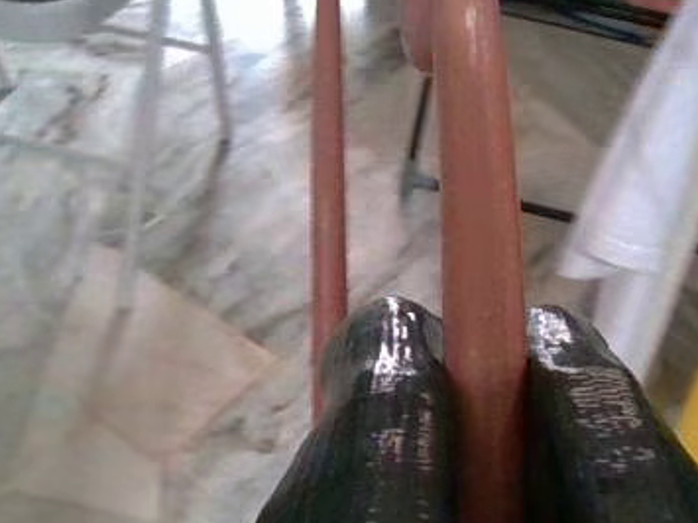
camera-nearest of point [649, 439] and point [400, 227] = Point [649, 439]
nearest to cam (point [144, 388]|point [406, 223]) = Point [144, 388]
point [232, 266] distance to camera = 1.105 meters
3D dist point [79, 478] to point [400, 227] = 0.565 meters
